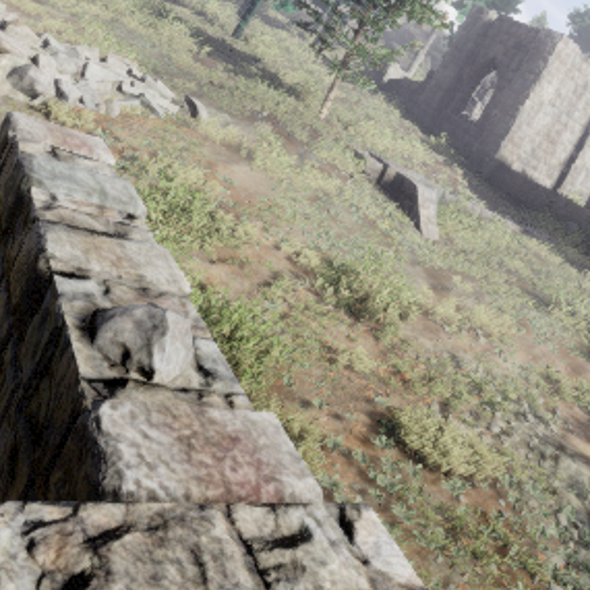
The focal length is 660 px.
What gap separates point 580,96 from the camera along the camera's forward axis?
2757 cm

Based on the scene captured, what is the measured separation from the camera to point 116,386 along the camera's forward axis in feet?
9.24

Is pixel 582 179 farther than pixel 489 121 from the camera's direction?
Yes

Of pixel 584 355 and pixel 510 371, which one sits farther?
pixel 584 355

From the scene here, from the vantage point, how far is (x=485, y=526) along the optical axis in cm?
734

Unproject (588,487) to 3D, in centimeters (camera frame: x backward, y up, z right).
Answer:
(-880, -262, 401)

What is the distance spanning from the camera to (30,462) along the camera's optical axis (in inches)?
118

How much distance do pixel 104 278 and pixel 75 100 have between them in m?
10.0

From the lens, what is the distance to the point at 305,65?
29.1 metres

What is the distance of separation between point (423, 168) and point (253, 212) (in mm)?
11600

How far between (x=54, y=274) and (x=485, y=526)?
5677mm

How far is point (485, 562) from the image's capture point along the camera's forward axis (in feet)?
22.4

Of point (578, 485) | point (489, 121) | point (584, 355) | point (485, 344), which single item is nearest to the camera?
point (578, 485)

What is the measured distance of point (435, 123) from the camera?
30.1 metres

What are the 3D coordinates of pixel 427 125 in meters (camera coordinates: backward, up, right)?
(-30.18, 8.08, 6.27)

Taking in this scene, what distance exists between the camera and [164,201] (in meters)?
10.00

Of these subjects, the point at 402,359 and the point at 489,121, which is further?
the point at 489,121

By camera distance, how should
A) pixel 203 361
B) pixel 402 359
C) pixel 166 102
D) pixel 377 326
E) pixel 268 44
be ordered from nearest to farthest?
pixel 203 361 → pixel 402 359 → pixel 377 326 → pixel 166 102 → pixel 268 44

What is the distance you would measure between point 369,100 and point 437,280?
16312mm

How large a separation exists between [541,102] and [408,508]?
2348 cm

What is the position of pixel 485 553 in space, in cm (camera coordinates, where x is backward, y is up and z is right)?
(-685, -261, 197)

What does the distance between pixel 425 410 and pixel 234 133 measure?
845 cm

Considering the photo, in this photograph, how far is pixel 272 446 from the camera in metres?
2.76
